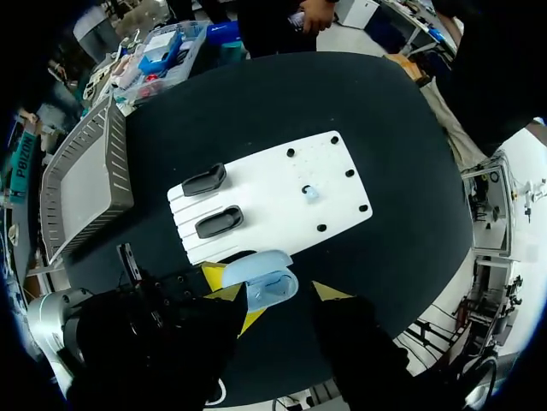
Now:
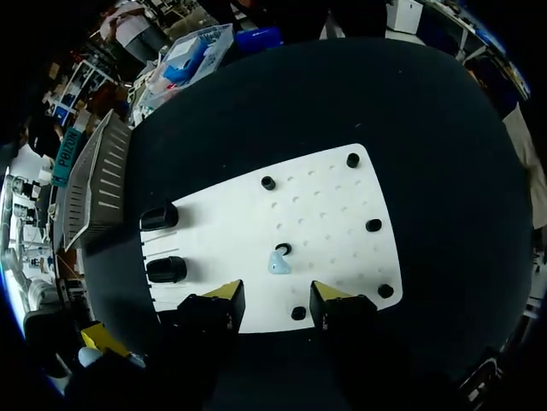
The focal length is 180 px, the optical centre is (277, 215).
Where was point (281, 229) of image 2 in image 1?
[301, 179]
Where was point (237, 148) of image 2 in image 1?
[258, 131]
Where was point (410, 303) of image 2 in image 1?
[378, 218]
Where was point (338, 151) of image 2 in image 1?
[325, 135]
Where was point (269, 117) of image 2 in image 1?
[277, 112]
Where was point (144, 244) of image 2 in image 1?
[174, 214]
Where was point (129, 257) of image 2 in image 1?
[150, 236]
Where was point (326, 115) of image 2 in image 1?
[313, 112]
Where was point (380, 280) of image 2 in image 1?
[359, 203]
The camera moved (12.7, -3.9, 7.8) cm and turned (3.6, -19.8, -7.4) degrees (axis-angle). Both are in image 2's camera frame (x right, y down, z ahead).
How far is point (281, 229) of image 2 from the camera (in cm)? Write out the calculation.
Match in image 1: (301, 179)
Lens distortion: small
Corrected for the turn = (301, 179) rotated by (-3.6, 19.8, 7.4) degrees = (374, 195)
Disparity in x = 374 - 281 = 93 px
Pixels from centre = 374 - 277 = 97 px
Depth = (focal length · move right - pixels from centre · move ahead) / disparity = (180 · 12.7 - 97 · 7.8) / 93 = (2286 - 756.6) / 93 = 1529.4 / 93 = 16.4 cm
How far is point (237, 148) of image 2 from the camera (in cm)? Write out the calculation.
Match in image 1: (258, 131)
Lens distortion: too large to triangulate
Depth by eye ≈ 19.3 cm
